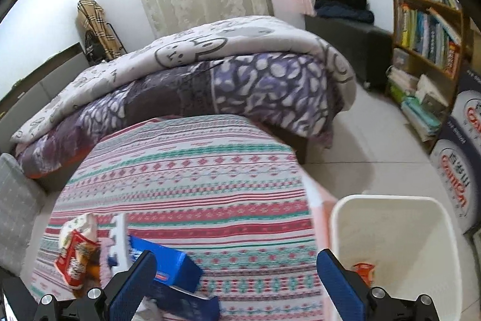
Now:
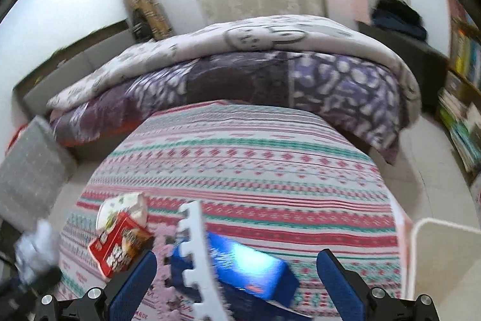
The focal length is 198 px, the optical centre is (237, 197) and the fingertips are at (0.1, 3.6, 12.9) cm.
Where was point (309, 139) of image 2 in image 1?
[225, 141]
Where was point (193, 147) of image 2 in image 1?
[128, 166]
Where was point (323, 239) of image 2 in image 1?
[231, 231]
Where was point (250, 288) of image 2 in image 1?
[157, 276]
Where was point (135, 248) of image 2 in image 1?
[86, 258]
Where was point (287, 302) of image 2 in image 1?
[193, 289]
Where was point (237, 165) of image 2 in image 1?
[160, 177]
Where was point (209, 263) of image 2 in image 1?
[129, 260]
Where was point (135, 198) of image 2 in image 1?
[85, 217]
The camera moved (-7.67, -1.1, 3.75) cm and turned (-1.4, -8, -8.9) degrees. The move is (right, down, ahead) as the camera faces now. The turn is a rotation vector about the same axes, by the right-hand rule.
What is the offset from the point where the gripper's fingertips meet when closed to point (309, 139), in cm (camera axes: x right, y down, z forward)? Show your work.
Same point in image 1: (225, 141)
Lens distortion: too large to triangulate
Depth ≈ 30.3 cm
Right of the camera ≈ 12.0 cm
Down from the camera ≈ -9.7 cm
Offset = (right, down, depth) − fingertips = (12.0, -9.7, 30.3) − (0.1, 3.6, 12.9) = (11.9, -13.3, 17.4) cm
If I closed now, would that point be between the fingertips? no
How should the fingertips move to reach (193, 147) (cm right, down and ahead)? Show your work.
Same point in image 1: (128, 166)
Lens distortion: too large to triangulate
Depth ≈ 33.4 cm
Right of the camera ≈ -7.8 cm
Down from the camera ≈ -8.8 cm
Offset = (right, down, depth) − fingertips = (-7.8, -8.8, 33.4) − (0.1, 3.6, 12.9) = (-7.9, -12.4, 20.5) cm
If I closed now, would that point be between the fingertips? no
